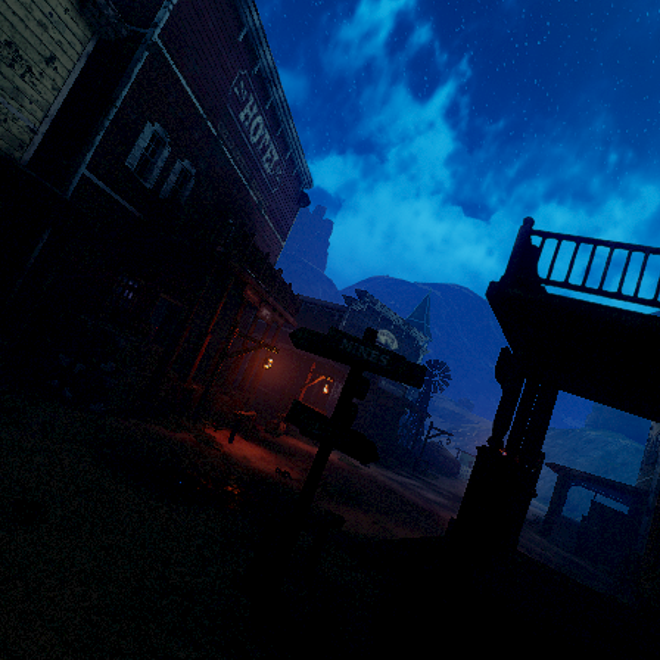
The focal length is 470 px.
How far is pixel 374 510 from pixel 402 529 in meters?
1.12

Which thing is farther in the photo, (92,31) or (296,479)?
(296,479)

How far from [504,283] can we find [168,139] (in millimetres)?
10823

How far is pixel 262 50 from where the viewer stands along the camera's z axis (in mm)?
15878

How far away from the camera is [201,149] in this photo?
15.1 metres

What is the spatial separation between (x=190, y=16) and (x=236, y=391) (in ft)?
44.4

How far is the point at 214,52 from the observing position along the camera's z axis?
1365cm

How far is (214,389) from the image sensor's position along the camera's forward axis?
1647 centimetres

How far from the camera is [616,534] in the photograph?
26.3 meters

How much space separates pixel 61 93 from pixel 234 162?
885 centimetres

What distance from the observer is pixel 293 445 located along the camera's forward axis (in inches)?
758

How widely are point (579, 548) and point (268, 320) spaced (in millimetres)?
20332

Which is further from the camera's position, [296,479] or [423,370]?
[296,479]

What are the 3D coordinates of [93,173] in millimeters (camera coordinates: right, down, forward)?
(-5966, -3932, 11029)

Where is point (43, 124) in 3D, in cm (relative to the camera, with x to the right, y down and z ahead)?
(-603, -430, 902)

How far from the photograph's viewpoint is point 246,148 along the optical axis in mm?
18046

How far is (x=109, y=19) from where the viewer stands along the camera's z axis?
30.0 feet

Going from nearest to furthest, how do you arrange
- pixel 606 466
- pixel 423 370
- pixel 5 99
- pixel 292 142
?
pixel 423 370
pixel 5 99
pixel 292 142
pixel 606 466

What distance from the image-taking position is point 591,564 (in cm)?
2394

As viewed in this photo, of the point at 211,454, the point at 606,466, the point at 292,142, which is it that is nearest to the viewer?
the point at 211,454

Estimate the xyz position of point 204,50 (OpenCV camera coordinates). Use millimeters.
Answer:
(-3831, -8430, 13131)

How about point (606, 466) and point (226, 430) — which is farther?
point (606, 466)

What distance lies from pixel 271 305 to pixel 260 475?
25.3 feet
